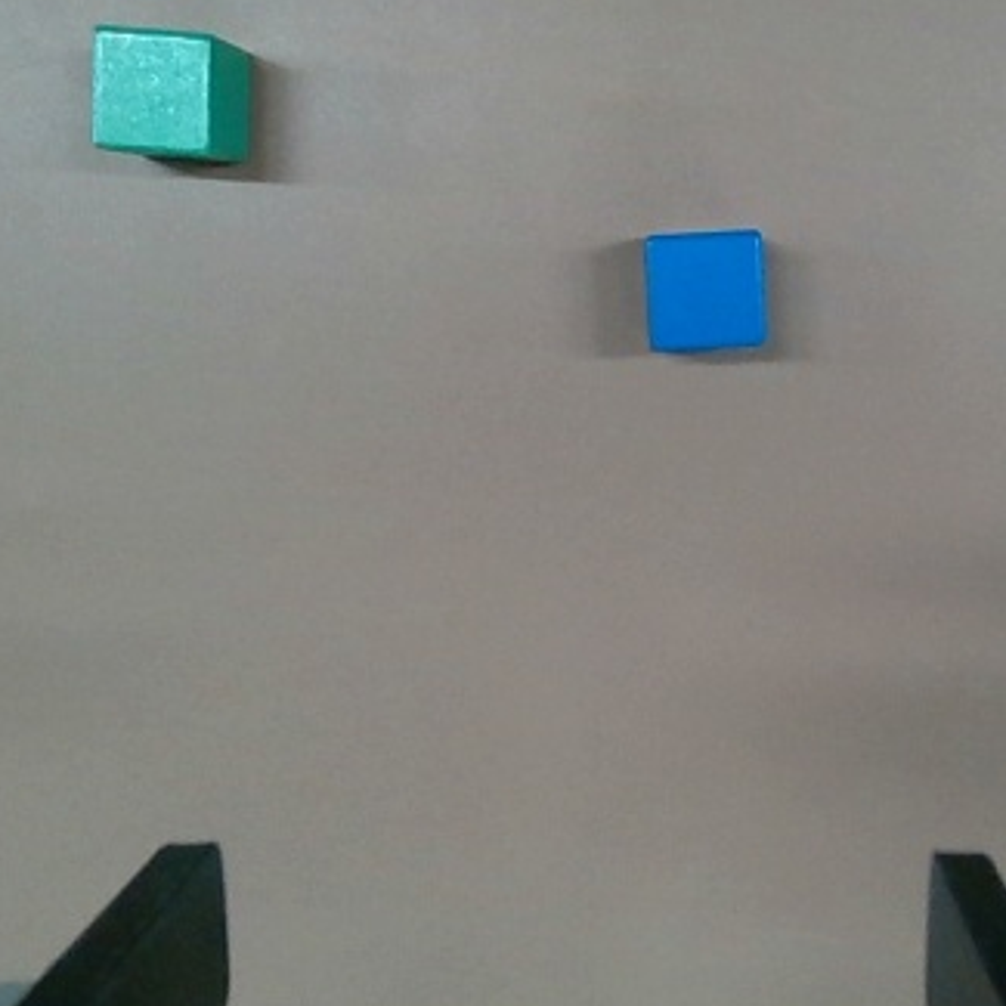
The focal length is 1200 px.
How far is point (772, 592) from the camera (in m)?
0.58
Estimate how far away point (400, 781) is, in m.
0.59
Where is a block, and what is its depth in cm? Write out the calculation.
Position in the image: (171, 91)
Endpoints: (94, 88), (248, 100)
Size in pixels = √((248 − 94)² + (100 − 88)²) = 154 px
True size ≈ 6.1 cm
Depth = focal length × true size ÷ size in pixels = 1200 × 6.1 ÷ 154 = 47.5 cm
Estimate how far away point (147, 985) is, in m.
0.13
